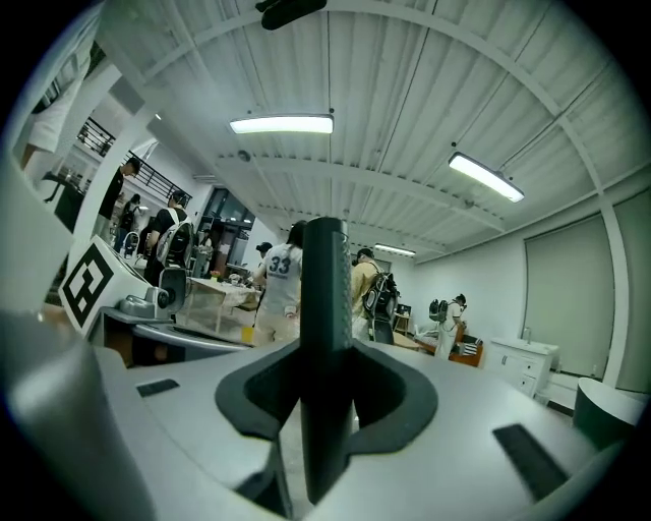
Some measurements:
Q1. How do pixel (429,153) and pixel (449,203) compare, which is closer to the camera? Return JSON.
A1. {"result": "pixel (429,153)"}

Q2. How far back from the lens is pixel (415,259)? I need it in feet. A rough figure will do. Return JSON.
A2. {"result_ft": 16}

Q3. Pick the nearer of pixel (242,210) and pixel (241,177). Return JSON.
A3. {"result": "pixel (241,177)"}

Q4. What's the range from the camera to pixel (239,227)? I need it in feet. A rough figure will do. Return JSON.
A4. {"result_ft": 17}

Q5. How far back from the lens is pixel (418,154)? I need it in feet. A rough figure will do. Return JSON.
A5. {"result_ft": 5}

